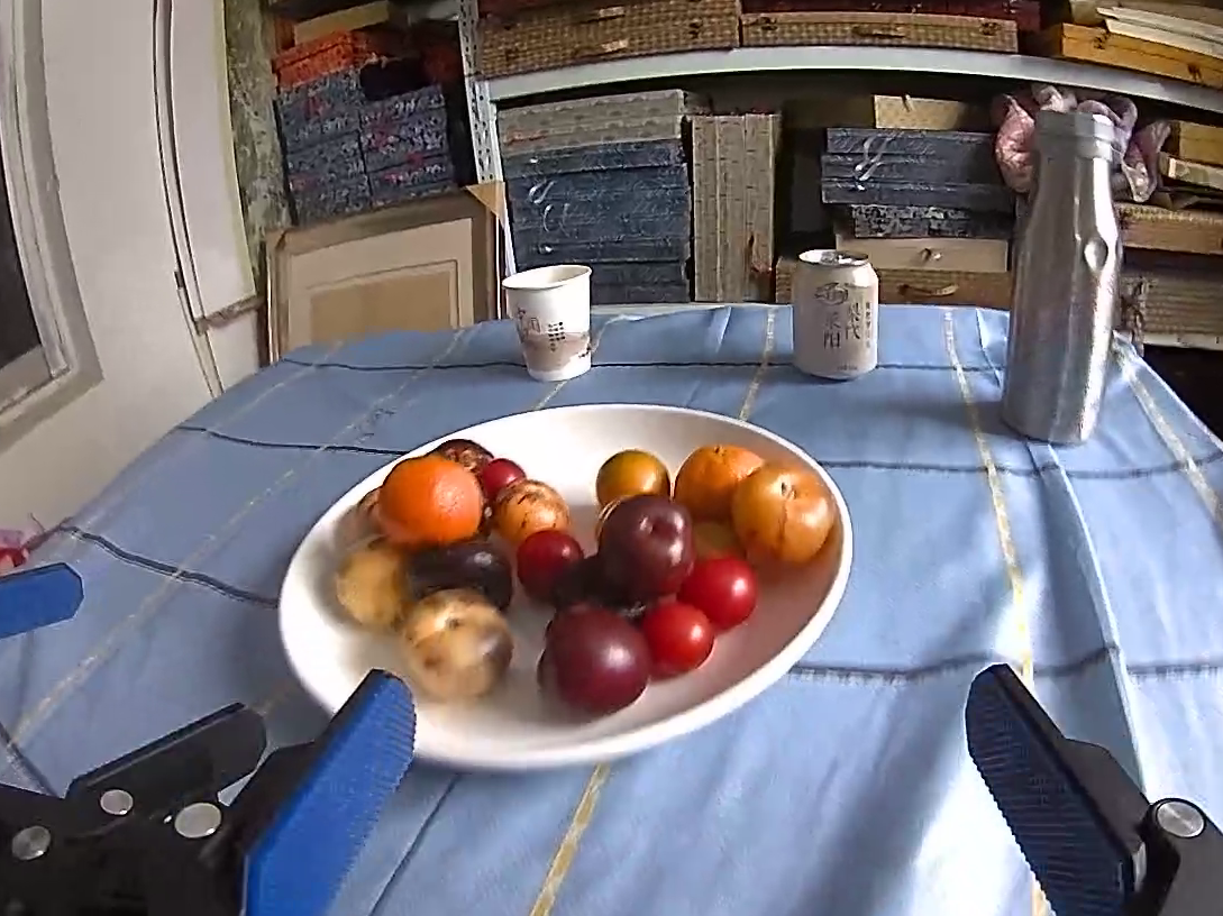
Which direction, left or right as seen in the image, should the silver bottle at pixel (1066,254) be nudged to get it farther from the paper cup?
right

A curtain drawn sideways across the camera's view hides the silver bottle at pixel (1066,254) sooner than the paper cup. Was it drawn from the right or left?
right

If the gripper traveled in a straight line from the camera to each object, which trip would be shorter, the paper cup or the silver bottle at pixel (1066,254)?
the silver bottle

